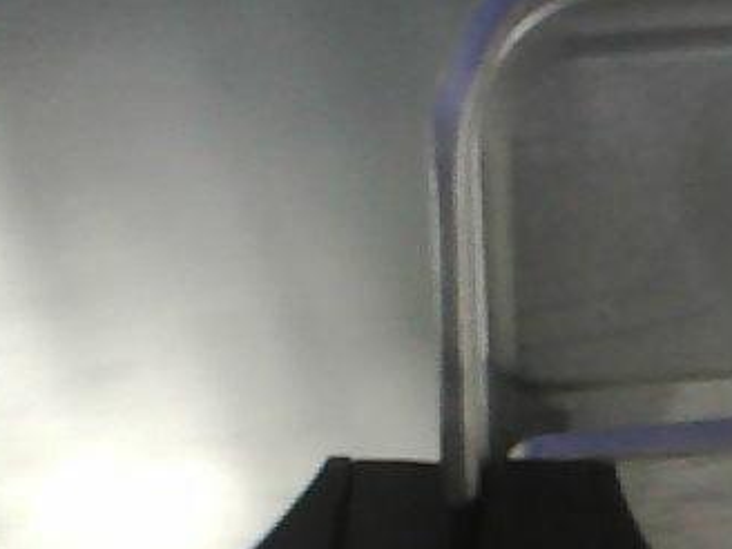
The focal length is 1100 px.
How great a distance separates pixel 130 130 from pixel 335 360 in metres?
0.087

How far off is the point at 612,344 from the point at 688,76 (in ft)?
0.113

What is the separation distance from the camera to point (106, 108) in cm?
30.8

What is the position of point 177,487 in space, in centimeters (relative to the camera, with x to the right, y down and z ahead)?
(-4.7, 5.4, 28.1)

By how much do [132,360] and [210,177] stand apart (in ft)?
0.173

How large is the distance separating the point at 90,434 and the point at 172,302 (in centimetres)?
4.0

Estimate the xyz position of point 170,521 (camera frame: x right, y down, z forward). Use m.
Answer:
(-0.049, 0.062, 0.281)

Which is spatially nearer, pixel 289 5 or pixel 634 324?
pixel 634 324

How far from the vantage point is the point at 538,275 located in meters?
0.137

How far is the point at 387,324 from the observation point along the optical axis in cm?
28.0

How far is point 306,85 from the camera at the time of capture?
0.954 ft

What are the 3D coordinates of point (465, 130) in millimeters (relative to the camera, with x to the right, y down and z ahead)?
(12, -17, 129)

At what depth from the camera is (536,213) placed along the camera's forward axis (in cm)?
13.6

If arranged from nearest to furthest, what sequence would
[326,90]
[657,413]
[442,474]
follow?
[442,474]
[657,413]
[326,90]

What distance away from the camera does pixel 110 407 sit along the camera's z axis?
29.2 centimetres

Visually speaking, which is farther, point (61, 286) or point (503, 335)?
point (61, 286)

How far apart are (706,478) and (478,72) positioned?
0.204ft

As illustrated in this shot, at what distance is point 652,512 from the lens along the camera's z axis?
0.469ft

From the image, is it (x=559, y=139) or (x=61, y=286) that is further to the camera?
(x=61, y=286)

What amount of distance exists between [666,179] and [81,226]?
207mm

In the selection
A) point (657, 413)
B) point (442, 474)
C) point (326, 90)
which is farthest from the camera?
point (326, 90)

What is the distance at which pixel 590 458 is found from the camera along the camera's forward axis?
12.7cm

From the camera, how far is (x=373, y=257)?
27.9 centimetres
